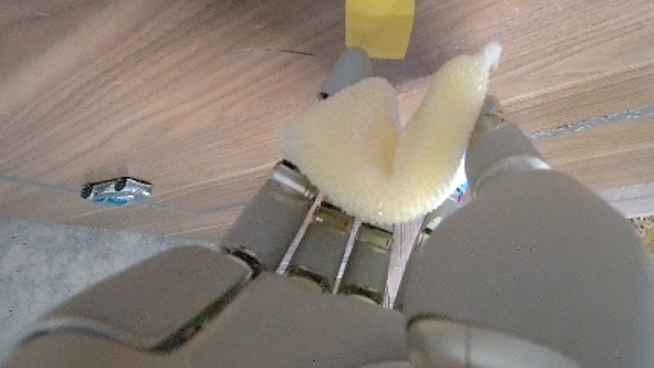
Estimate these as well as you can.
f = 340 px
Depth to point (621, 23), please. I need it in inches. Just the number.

6

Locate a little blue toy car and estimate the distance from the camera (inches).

(118, 190), 16 inches

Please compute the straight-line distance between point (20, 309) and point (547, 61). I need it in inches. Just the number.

29

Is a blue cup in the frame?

No.

